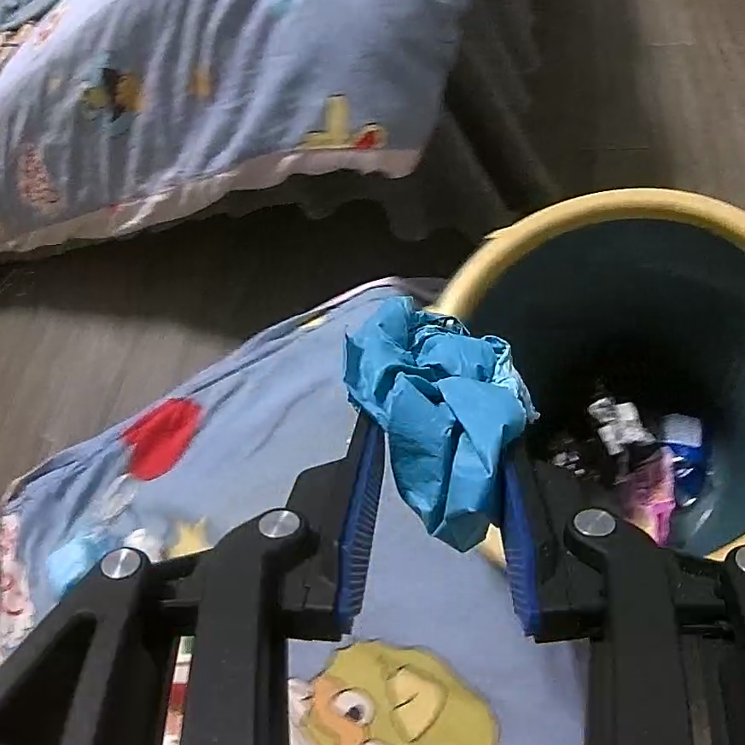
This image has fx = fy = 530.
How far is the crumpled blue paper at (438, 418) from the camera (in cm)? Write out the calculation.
True size ~ 3.3 cm
Endpoints: (388, 446), (519, 375)
Size in pixels = sqrt((519 - 388)**2 + (446 - 375)**2) = 149 px
Depth = focal length * true size / size in pixels = 530 * 3.3 / 149 = 11.7 cm
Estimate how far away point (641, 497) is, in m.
0.397
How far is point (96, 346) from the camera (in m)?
0.890
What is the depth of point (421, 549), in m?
0.281
